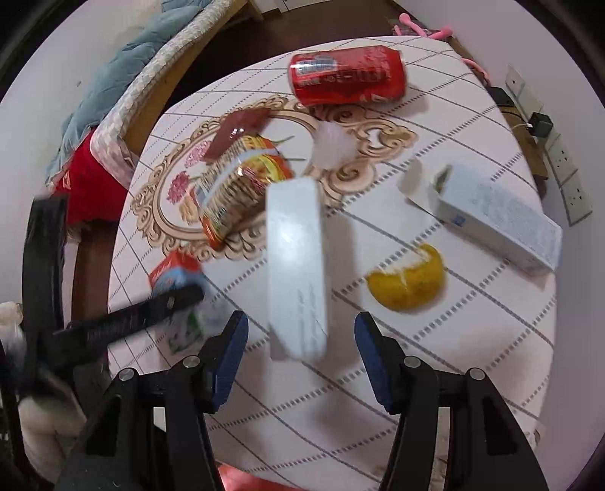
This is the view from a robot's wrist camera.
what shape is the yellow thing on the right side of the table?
It's curved, roughly like a crescent.
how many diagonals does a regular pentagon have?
A regular pentagon has five diagonals.
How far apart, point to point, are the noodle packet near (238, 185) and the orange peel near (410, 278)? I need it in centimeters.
15.1 cm.
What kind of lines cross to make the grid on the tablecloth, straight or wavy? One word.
Straight
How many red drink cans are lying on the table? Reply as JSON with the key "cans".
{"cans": 1}
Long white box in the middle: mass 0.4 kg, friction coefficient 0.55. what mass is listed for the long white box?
0.4 kg
